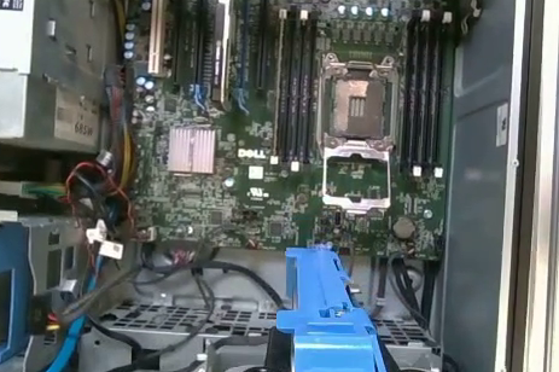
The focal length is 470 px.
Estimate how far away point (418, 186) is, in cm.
46.2
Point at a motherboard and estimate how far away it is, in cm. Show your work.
Location: (290, 77)
Edge pixels: (133, 89), (449, 105)
Size in pixels = √((449 - 133)² + (105 - 89)²) = 316 px
Actual size ≈ 30.6 cm
Depth = focal length × actual size / size in pixels = 470 × 30.6 / 316 = 45.5 cm
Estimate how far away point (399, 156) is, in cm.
46.1
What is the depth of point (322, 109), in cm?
46.0
